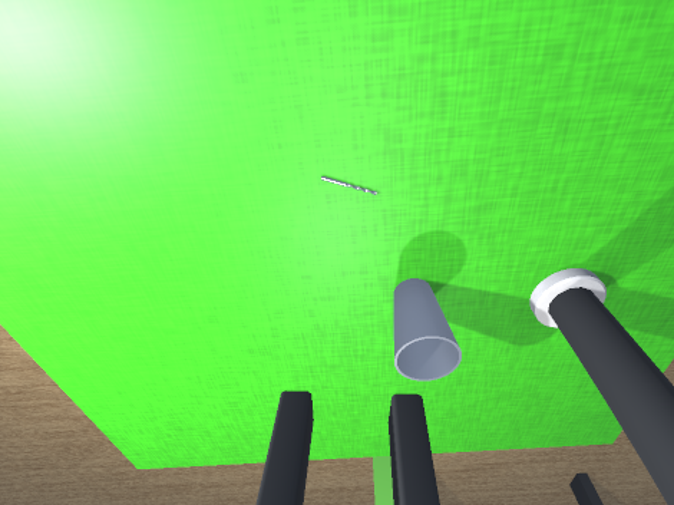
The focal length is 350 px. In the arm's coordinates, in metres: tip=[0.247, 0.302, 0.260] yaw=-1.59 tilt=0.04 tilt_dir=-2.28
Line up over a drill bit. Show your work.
Drill bit: pixel (346, 184)
Spot straight below the gripper: (349, 164)
Offset right in the picture ≈ -0.004 m
Offset up in the picture ≈ -0.019 m
Picture right, in the arm's axes = (cos(yaw), sin(yaw)) = (cos(-1.59), sin(-1.59)) = (-0.019, -1.000)
Picture up, in the arm's axes = (-sin(yaw), cos(yaw)) = (1.000, -0.019)
Move = offset right × picture right + offset up × picture up = -0.004 × (-0.019, -1.000) + (-0.019) × (1.000, -0.019) = (-0.019, 0.004) m
New position = tip + move = (0.247, 0.302) + (-0.019, 0.004) = (0.228, 0.306) m
Length of the move = √((-0.019)² + 0.004²) = 0.019 m
Lined up before the move (within 0.02 m)? 0.019 < 0.02, so yes
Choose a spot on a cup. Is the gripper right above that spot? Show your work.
Cup: pixel (419, 324)
Spot straight below the gripper: (349, 164)
Offset right in the picture ≈ 0.077 m
Offset up in the picture ≈ -0.139 m
Picture right, in the arm's axes = (cos(yaw), sin(yaw)) = (cos(-1.59), sin(-1.59)) = (-0.019, -1.000)
Picture up, in the arm's axes = (-sin(yaw), cos(yaw)) = (1.000, -0.019)
Move = offset right × picture right + offset up × picture up = 0.077 × (-0.019, -1.000) + (-0.139) × (1.000, -0.019) = (-0.140, -0.074) m
New position = tip + move = (0.247, 0.302) + (-0.140, -0.074) = (0.107, 0.228) m
Length of the move = √((-0.140)² + (-0.074)²) = 0.158 m
Lined up (within 0.02 m)? 0.158 ≥ 0.02, so no
